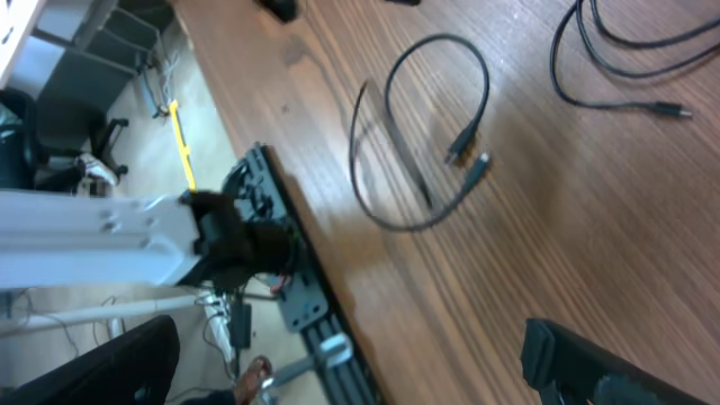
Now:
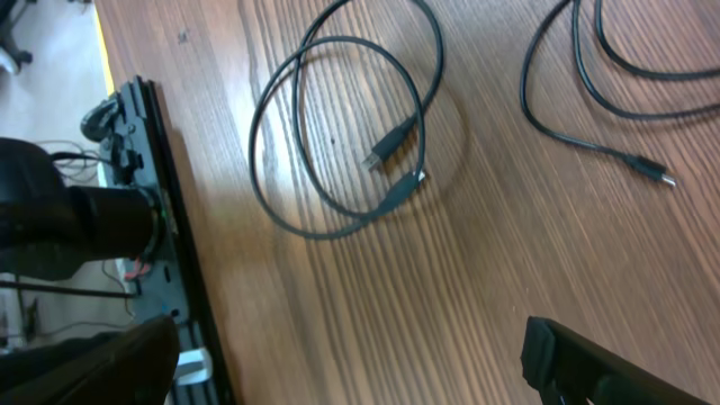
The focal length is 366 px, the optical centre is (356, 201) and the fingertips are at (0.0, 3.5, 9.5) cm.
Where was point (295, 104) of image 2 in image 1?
[381, 132]
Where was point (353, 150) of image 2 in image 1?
[433, 155]
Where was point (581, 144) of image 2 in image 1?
[609, 105]
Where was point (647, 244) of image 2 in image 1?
[685, 165]
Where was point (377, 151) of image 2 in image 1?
[453, 150]
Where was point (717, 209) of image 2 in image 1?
out of view
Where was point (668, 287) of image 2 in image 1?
[713, 191]
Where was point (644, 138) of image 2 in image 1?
[658, 89]
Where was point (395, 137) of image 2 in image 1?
[465, 136]
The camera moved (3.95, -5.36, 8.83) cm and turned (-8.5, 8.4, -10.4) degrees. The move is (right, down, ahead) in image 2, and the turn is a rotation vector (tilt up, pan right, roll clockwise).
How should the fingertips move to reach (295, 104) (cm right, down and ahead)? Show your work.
Match in image 1: (381, 132)
Lens distortion: small
With the camera's turn undone = (381, 132) rotated by (8.5, -8.4, 10.4) degrees = (345, 75)
Shift in x = 345 - 295 = 50 px
Pixels from centre = 345 - 356 = -11 px
Depth = (focal length · move right - pixels from centre · move ahead) / shift = (366 · 3.95 - (-11) · 8.83) / 50 = (1445.7 - (-97.13)) / 50 = 1542.83 / 50 = 30.9 cm
Right of the camera = (x - centre x) · depth / focal length = (295 - 356) · 30.9 / 366 = -5.1 cm
Down from the camera = (y - centre y) · depth / focal length = (104 - 201) · 30.9 / 366 = -8.2 cm
From the fingertips = (right, down, depth) - fingertips = (-5.1, -8.2, 30.9) - (0.0, 3.5, 9.5) = (-5.1, -11.7, 21.4) cm
If I closed now, would that point be between the fingertips? no
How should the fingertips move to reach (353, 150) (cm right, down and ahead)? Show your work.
Match in image 1: (433, 155)
Lens distortion: small
With the camera's turn undone = (433, 155) rotated by (8.5, -8.4, 10.4) degrees = (392, 110)
Shift in y = 110 - 150 = -40 px
Pixels from centre = 110 - 201 = -91 px
Depth = (focal length · move down - pixels from centre · move ahead) / shift = (366 · (-5.36) - (-91) · 8.83) / (-40) = (-1961.76 - (-803.53)) / (-40) = -1158.23 / (-40) = 29.0 cm
Right of the camera = (x - centre x) · depth / focal length = (353 - 356) · 29.0 / 366 = -0.2 cm
Down from the camera = (y - centre y) · depth / focal length = (150 - 201) · 29.0 / 366 = -4.0 cm
From the fingertips = (right, down, depth) - fingertips = (-0.2, -4.0, 29.0) - (0.0, 3.5, 9.5) = (-0.2, -7.5, 19.5) cm
If I closed now, would that point be between the fingertips? no
